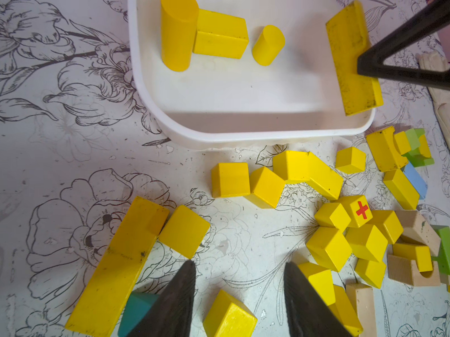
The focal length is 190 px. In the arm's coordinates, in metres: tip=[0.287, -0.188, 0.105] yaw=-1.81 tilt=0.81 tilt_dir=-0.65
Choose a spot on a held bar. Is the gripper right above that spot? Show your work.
Held bar: pixel (354, 58)
Going straight down, the gripper lands at: (202, 247)
Offset right in the picture ≈ 0.115 m
Offset up in the picture ≈ 0.160 m
Picture right, in the arm's axes = (cos(yaw), sin(yaw)) = (cos(-1.81), sin(-1.81)) = (-0.237, -0.972)
Picture up, in the arm's axes = (-sin(yaw), cos(yaw)) = (0.972, -0.237)
Move = offset right × picture right + offset up × picture up = 0.115 × (-0.237, -0.972) + 0.160 × (0.972, -0.237) = (0.128, -0.150) m
Goal = tip + move = (0.287, -0.188) + (0.128, -0.150) = (0.415, -0.338) m
Length of the move = √(0.128² + (-0.150)²) = 0.197 m
Lined up (within 0.02 m)? 0.197 ≥ 0.02, so no
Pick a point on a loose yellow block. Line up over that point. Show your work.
Loose yellow block: pixel (228, 316)
Going straight down, the gripper lands at: (202, 247)
Offset right in the picture ≈ 0.017 m
Offset up in the picture ≈ -0.046 m
Picture right, in the arm's axes = (cos(yaw), sin(yaw)) = (cos(-1.81), sin(-1.81)) = (-0.237, -0.972)
Picture up, in the arm's axes = (-sin(yaw), cos(yaw)) = (0.972, -0.237)
Move = offset right × picture right + offset up × picture up = 0.017 × (-0.237, -0.972) + (-0.046) × (0.972, -0.237) = (-0.049, -0.006) m
Goal = tip + move = (0.287, -0.188) + (-0.049, -0.006) = (0.238, -0.194) m
Length of the move = √((-0.049)² + (-0.006)²) = 0.049 m
Lined up to begin with (within 0.02 m)? 0.049 ≥ 0.02, so no
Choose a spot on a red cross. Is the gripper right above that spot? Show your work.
Red cross: pixel (360, 211)
Going straight down, the gripper lands at: (202, 247)
Offset right in the picture ≈ 0.181 m
Offset up in the picture ≈ 0.032 m
Picture right, in the arm's axes = (cos(yaw), sin(yaw)) = (cos(-1.81), sin(-1.81)) = (-0.237, -0.972)
Picture up, in the arm's axes = (-sin(yaw), cos(yaw)) = (0.972, -0.237)
Move = offset right × picture right + offset up × picture up = 0.181 × (-0.237, -0.972) + 0.032 × (0.972, -0.237) = (-0.012, -0.184) m
Goal = tip + move = (0.287, -0.188) + (-0.012, -0.184) = (0.275, -0.372) m
Length of the move = √((-0.012)² + (-0.184)²) = 0.184 m
Lined up (within 0.02 m)? 0.184 ≥ 0.02, so no
